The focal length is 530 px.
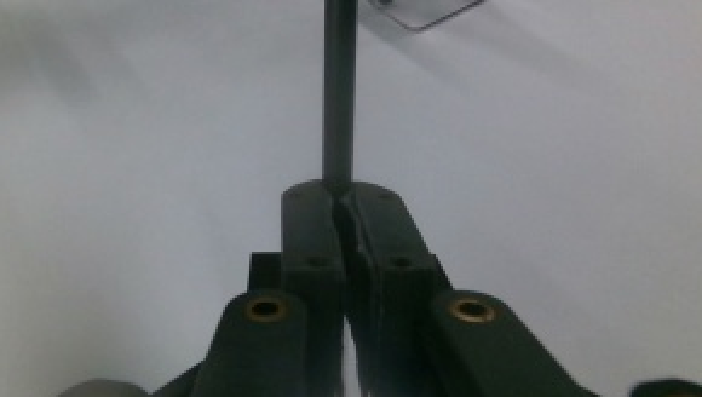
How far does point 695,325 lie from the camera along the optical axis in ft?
0.626

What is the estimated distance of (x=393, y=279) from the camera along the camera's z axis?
7.0 cm

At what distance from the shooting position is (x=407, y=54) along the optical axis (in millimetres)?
298

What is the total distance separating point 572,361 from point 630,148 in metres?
0.107

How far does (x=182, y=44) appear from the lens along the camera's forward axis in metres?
0.325

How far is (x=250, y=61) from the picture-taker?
0.308m

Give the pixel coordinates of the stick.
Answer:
[337, 49]

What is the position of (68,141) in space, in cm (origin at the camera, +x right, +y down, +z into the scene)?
(-15.7, -3.2, 27.6)

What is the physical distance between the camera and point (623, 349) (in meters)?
0.187

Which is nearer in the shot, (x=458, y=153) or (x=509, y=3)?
(x=458, y=153)

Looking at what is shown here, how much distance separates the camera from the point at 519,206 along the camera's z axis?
0.227 metres

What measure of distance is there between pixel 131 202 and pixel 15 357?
8.3cm

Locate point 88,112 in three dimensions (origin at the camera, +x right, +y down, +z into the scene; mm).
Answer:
(-153, -50, 290)

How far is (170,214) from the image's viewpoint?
23.8 centimetres

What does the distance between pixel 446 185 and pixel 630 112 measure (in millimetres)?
94

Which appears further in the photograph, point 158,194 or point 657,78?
point 657,78

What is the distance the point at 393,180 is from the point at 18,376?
17.4 cm

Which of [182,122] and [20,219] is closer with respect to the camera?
[20,219]
